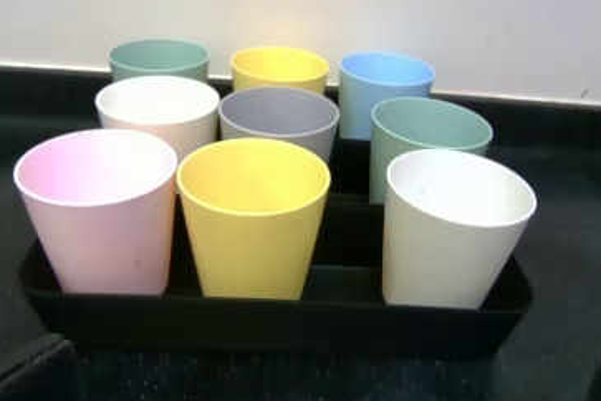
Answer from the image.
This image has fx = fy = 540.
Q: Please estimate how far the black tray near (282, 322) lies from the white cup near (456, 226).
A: 0.096 m
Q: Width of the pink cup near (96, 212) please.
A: 0.066 m
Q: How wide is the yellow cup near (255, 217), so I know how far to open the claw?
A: 0.064 m
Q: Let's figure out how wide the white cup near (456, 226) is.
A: 0.065 m
